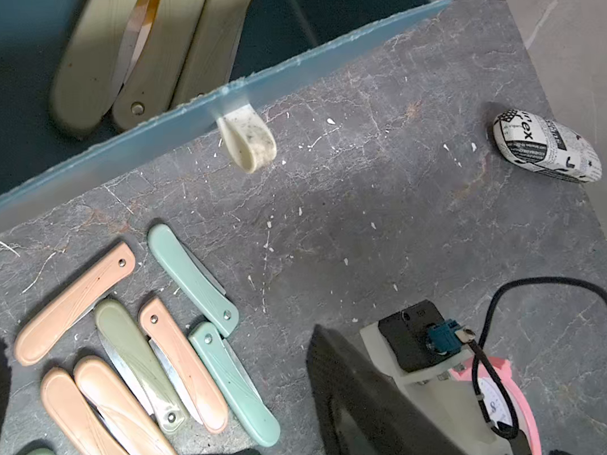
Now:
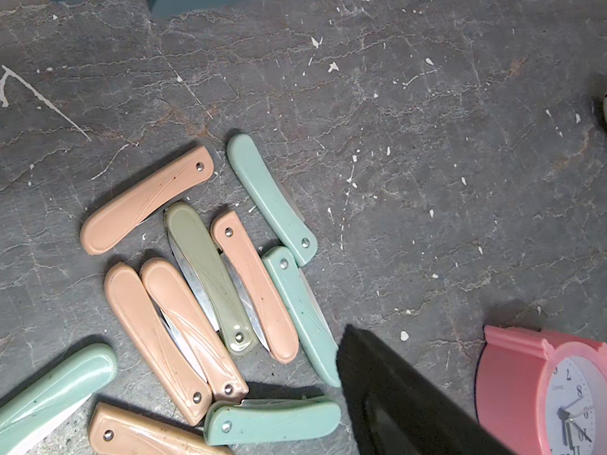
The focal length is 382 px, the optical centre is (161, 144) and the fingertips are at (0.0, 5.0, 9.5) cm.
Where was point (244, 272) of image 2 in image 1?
[171, 354]
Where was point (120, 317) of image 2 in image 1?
[57, 420]
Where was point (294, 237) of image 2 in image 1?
[216, 311]
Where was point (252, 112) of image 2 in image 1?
[169, 200]
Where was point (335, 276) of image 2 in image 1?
[261, 339]
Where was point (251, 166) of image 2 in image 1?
[170, 252]
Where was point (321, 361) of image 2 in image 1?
[251, 425]
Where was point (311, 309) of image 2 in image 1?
[238, 377]
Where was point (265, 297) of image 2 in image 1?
[193, 374]
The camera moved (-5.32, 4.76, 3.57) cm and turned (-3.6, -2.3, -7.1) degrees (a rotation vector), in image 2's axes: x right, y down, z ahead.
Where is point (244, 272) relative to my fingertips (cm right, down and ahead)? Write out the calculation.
In image 1: (171, 354)
Lens distortion: small
Without the rotation = (171, 354) rotated by (3.6, 2.3, 7.1) degrees = (162, 324)
Parallax in x = 162 − 244 = -82 px
Pixels from centre = 162 − 161 = 1 px
Depth = (focal length × move right − pixels from centre × move ahead) ÷ parallax = (382 × (-5.32) − 1 × 3.57) ÷ (-82) = (-2032.24 − 3.57) ÷ (-82) = -2035.81 ÷ (-82) = 24.8 cm
Right of the camera ≈ 5.4 cm
Down from the camera ≈ 7.8 cm
From the fingertips = (right, down, depth) − fingertips = (5.4, 7.8, 24.8) − (0.0, 5.0, 9.5) = (5.4, 2.8, 15.3) cm
Between the fingers? no
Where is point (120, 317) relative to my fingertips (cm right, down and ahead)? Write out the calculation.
In image 1: (57, 420)
Lens distortion: small
Without the rotation = (57, 420) rotated by (3.6, 2.3, 7.1) degrees = (47, 369)
Parallax in x = 47 − 120 = -73 px
Pixels from centre = 47 − 161 = -114 px
Depth = (focal length × move right − pixels from centre × move ahead) ÷ parallax = (382 × (-5.32) − (-114) × 3.57) ÷ (-73) = (-2032.24 − (-406.98)) ÷ (-73) = -1625.26 ÷ (-73) = 22.3 cm
Right of the camera ≈ -2.4 cm
Down from the camera ≈ 9.4 cm
From the fingertips = (right, down, depth) − fingertips = (-2.4, 9.4, 22.3) − (0.0, 5.0, 9.5) = (-2.4, 4.4, 12.8) cm
Between the fingers? no
